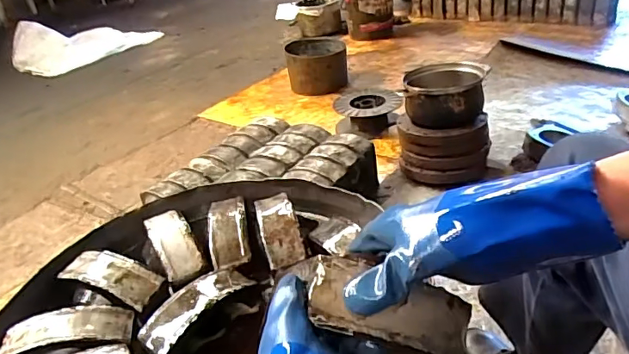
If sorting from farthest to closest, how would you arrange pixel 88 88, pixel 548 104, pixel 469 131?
pixel 88 88
pixel 548 104
pixel 469 131

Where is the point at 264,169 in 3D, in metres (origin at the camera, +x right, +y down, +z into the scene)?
(-0.135, -0.021, 1.337)

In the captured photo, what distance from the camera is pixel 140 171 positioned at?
1.81 meters

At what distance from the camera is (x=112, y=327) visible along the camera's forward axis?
2.107ft

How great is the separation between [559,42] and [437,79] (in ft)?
4.17

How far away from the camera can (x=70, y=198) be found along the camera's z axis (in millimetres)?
1752

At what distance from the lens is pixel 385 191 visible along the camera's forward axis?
139.3 cm

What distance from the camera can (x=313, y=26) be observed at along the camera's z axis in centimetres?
257.5

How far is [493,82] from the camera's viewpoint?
1878 mm

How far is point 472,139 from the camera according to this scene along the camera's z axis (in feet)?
4.38

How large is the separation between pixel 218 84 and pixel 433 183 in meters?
1.37

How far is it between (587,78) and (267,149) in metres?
1.31

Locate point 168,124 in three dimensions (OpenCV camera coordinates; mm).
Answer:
(-624, -224, 2114)

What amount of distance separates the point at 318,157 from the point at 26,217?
1083 mm

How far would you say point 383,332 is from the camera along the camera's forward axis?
15.88 inches

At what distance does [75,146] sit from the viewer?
2086 millimetres

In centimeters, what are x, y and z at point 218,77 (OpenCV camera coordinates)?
(-47.9, -49.2, 246.1)

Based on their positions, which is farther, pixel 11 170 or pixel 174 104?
pixel 174 104

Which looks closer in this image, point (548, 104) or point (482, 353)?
point (482, 353)

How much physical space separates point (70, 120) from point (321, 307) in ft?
7.51

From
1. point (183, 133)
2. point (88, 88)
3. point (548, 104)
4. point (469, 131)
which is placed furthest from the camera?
point (88, 88)

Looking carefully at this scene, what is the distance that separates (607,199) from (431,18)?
2382 millimetres
